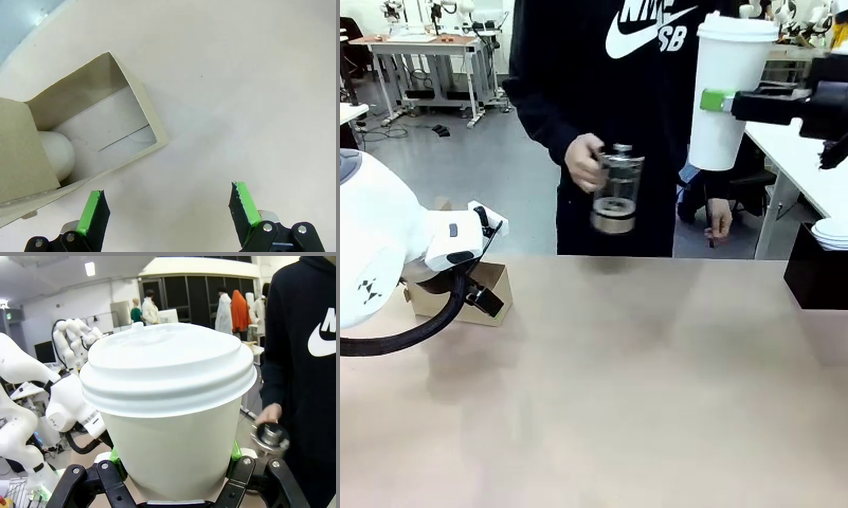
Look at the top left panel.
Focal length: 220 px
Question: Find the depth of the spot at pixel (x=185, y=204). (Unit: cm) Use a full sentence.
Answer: The spot at pixel (x=185, y=204) sits 23.3 centimeters from the camera.

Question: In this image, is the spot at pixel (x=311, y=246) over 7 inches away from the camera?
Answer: no

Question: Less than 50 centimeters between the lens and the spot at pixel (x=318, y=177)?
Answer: yes

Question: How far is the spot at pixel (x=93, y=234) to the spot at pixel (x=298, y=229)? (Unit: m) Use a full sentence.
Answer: From the spot at pixel (x=93, y=234) to the spot at pixel (x=298, y=229) it is 0.105 meters.

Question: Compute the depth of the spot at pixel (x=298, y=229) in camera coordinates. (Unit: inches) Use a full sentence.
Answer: The spot at pixel (x=298, y=229) lies at roughly 3.3 inches from the camera.

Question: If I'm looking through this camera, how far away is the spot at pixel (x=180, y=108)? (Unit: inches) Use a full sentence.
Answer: The spot at pixel (x=180, y=108) has a depth from the camera of 9.6 inches.

